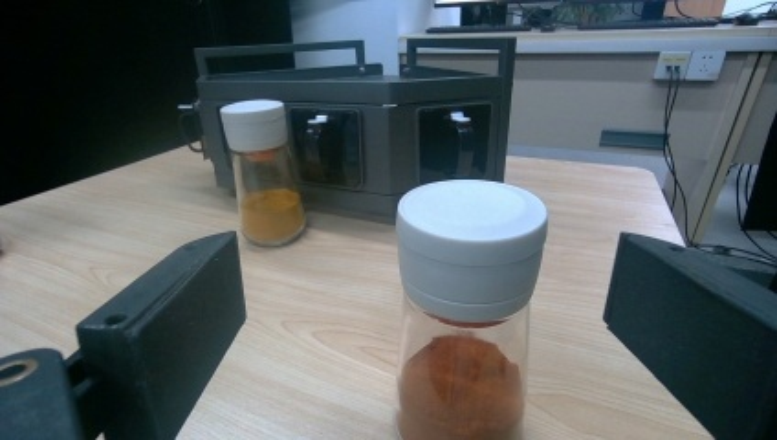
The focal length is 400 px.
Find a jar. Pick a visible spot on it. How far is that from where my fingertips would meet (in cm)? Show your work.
Where the fingertips would meet: at (419, 244), depth ≈ 11.2 cm
Jar: at (270, 209), depth ≈ 41.6 cm
Ahead = object depth - fingertip depth = 41.6 - 11.2 = 30.4 cm
Right of the fingertips ≈ -13.1 cm
Down from the fingertips ≈ -1.8 cm
Straight-line distance = √(ahead² + right² + down²) = √(30.4² + (-13.1)² + (-1.8)²) = 33.2 cm
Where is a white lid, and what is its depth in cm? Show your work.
Pixel: (251, 118)
Opposite edges: (224, 129), (284, 121)
Size in the image = √((284 - 224)² + (129 - 121)²) = 61 px
Real size ≈ 5.7 cm
Distance = focal length × real size / size in the image = 400 × 5.7 / 61 = 37.4 cm
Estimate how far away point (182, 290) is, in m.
0.070
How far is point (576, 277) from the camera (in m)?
0.355
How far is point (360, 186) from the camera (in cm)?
45.6
